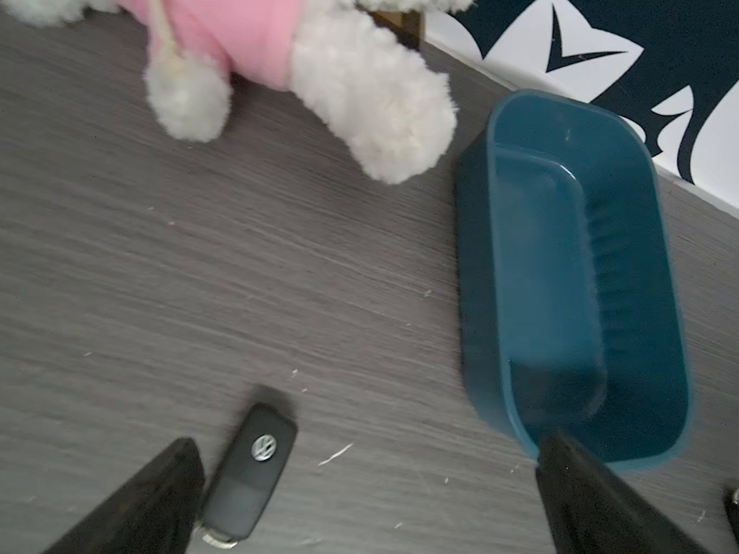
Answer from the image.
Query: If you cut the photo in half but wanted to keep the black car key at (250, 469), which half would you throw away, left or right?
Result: right
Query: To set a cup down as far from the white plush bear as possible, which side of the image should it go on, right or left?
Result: right
